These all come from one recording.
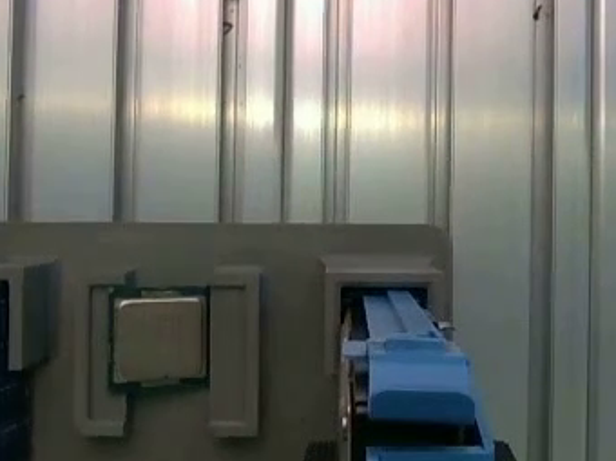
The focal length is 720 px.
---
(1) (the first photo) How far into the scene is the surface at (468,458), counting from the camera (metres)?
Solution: 0.115 m
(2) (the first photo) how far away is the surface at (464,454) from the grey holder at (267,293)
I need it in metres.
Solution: 0.157 m
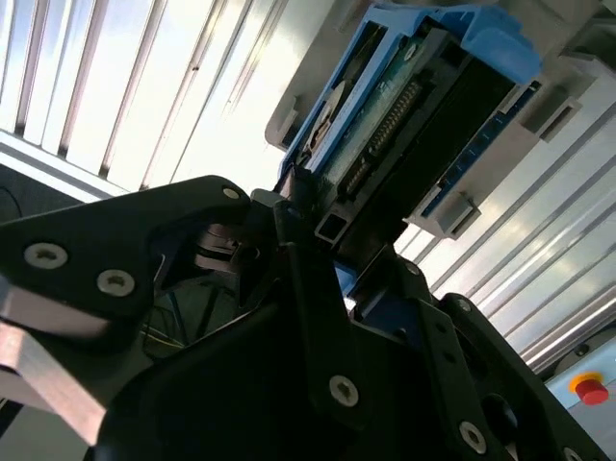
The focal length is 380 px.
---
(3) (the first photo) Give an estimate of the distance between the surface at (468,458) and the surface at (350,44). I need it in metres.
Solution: 0.192 m
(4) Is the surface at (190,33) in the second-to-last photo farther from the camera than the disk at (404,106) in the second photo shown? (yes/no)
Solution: yes
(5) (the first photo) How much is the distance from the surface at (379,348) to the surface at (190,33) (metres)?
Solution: 0.178 m
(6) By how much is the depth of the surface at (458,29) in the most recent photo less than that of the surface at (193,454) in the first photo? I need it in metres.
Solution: 0.163 m
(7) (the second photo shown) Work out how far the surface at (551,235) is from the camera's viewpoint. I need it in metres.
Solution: 0.384 m
